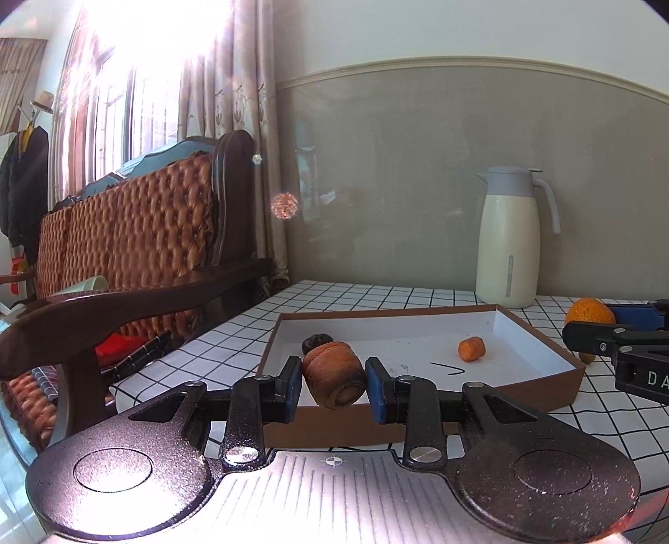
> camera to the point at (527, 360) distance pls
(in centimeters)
35.0 cm
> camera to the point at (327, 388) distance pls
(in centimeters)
13.2 cm
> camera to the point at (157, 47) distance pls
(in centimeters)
100.0 cm
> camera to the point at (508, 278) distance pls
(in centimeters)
52.2 cm
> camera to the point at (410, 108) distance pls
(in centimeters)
63.9 cm
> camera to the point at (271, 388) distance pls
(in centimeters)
10.5 cm
